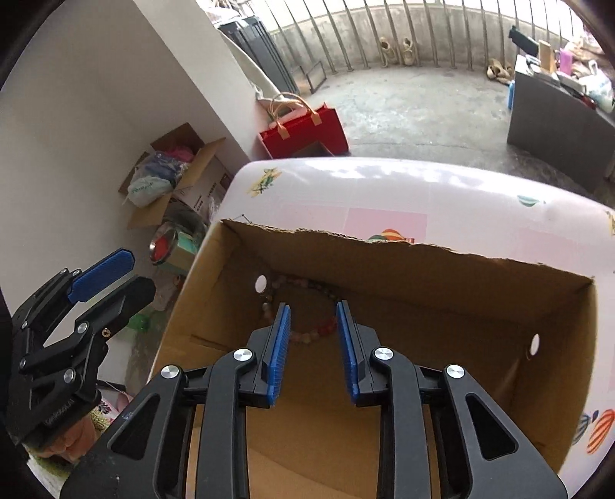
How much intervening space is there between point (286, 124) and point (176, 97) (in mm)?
505

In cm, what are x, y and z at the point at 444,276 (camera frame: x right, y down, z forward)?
(8.3, 1.5, 13.4)

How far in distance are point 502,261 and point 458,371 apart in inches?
2.88

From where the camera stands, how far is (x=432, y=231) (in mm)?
240

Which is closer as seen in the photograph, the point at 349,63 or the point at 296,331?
the point at 296,331

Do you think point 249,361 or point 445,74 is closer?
point 249,361

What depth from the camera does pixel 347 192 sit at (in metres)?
0.31

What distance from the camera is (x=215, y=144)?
860 millimetres

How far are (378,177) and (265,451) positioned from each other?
36.1cm

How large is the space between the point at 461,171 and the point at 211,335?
35.9 cm

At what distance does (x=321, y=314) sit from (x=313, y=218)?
13.0 centimetres

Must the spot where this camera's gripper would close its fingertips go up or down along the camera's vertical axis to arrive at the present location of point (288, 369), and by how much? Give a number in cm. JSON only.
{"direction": "down", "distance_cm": 8.4}

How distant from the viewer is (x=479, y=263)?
0.11 meters

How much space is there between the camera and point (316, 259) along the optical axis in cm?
19.5

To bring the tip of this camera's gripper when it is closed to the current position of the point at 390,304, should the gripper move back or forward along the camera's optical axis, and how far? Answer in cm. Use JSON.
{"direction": "forward", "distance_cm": 8.4}

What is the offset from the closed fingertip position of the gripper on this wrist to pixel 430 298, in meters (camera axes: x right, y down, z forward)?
(0.094, 0.001, 0.045)

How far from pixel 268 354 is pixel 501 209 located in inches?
11.50

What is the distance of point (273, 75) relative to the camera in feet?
3.53

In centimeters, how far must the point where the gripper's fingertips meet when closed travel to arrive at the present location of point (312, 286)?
12.1

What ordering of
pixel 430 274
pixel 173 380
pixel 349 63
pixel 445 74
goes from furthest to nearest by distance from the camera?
pixel 349 63
pixel 445 74
pixel 430 274
pixel 173 380

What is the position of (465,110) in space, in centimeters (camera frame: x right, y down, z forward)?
(84.8, -79.7, 94.3)

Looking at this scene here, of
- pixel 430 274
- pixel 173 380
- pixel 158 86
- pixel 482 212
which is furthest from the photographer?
pixel 158 86

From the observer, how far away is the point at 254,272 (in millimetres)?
245

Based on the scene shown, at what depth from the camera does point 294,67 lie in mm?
1623

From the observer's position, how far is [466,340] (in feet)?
0.56

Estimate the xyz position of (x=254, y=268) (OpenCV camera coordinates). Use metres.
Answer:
(-0.063, 0.016, 0.245)

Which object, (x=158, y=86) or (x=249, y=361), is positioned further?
(x=158, y=86)
